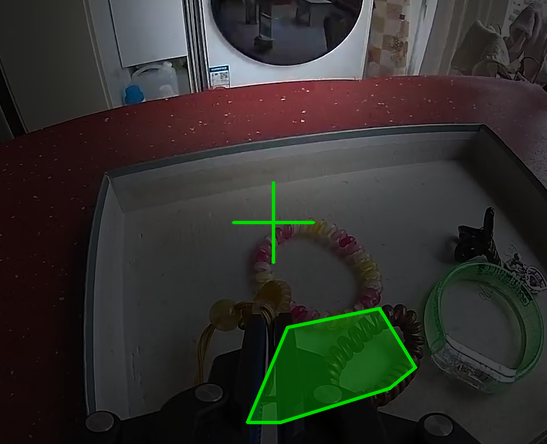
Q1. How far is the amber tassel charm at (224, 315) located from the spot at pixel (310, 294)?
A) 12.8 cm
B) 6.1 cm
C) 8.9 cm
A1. B) 6.1 cm

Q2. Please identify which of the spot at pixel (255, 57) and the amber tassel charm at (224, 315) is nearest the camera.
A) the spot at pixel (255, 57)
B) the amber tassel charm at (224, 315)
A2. B) the amber tassel charm at (224, 315)

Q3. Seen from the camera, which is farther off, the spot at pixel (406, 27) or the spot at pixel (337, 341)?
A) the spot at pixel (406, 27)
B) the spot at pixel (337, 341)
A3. A) the spot at pixel (406, 27)

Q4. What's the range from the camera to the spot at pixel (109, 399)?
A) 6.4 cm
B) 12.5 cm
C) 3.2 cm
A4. B) 12.5 cm

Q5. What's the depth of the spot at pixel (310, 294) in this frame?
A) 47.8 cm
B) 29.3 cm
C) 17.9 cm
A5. C) 17.9 cm

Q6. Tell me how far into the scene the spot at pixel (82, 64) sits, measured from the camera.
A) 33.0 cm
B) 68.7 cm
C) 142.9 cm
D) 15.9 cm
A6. B) 68.7 cm

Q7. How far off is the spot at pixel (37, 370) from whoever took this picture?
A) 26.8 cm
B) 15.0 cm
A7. B) 15.0 cm

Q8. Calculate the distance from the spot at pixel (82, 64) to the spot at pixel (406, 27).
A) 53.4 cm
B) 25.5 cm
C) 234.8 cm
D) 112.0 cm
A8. D) 112.0 cm

